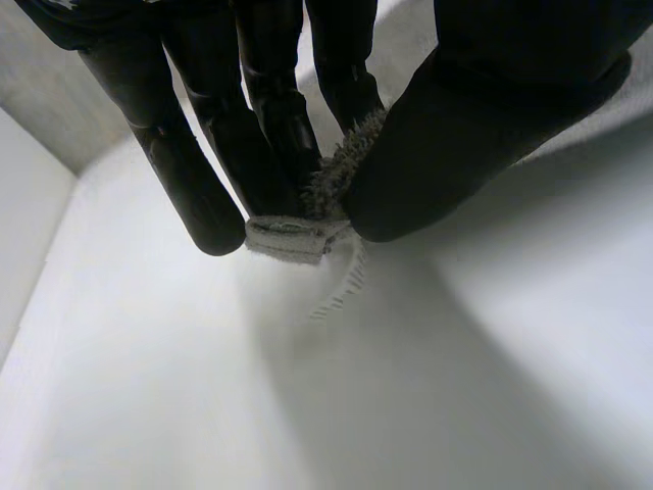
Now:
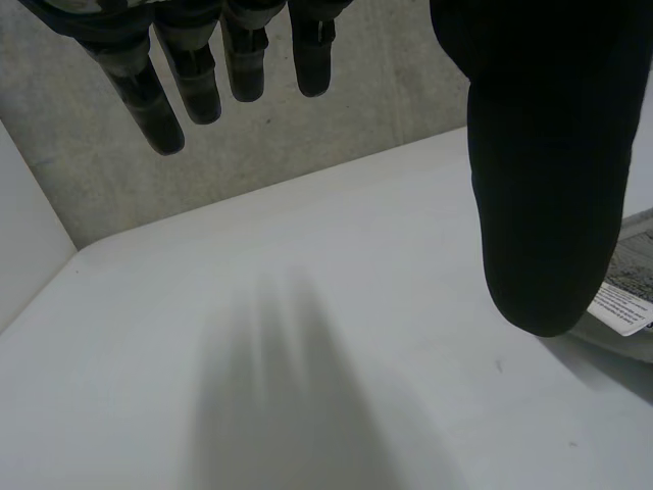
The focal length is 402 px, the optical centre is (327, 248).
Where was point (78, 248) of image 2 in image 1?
[76, 175]
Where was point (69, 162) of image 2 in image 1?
[34, 88]
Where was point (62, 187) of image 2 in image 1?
[37, 117]
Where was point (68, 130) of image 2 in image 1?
[17, 51]
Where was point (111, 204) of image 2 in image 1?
[92, 124]
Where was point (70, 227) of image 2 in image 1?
[62, 156]
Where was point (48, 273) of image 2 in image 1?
[61, 202]
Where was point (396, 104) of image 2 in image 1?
out of view
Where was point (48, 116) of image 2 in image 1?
out of view
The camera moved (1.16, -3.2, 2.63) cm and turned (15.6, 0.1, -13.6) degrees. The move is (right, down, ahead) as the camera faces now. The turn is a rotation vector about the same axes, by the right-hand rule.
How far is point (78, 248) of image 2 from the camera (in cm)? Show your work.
Match in image 1: (76, 175)
Lens distortion: small
With the camera's turn undone = (76, 175) rotated by (-15.6, -0.1, 13.6) degrees = (94, 229)
Shift in y = 229 - 248 = -19 px
Pixels from centre = 229 - 248 = -19 px
Depth = (focal length × move down - pixels from centre × move ahead) / shift = (402 × (-3.2) - (-19) × 2.63) / (-19) = (-1286.4 - (-49.97)) / (-19) = -1236.43 / (-19) = 65.1 cm
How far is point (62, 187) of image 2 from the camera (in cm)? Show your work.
Match in image 1: (37, 117)
Lens distortion: small
With the camera's turn undone = (37, 117) rotated by (-15.6, -0.1, 13.6) degrees = (80, 171)
Shift in x = 80 - 62 = 18 px
Pixels from centre = 80 - 327 = -247 px
Depth = (focal length × move right - pixels from centre × move ahead) / shift = (402 × 1.16 - (-247) × 2.63) / 18 = (466.32 - (-649.61)) / 18 = 1115.93 / 18 = 62.0 cm
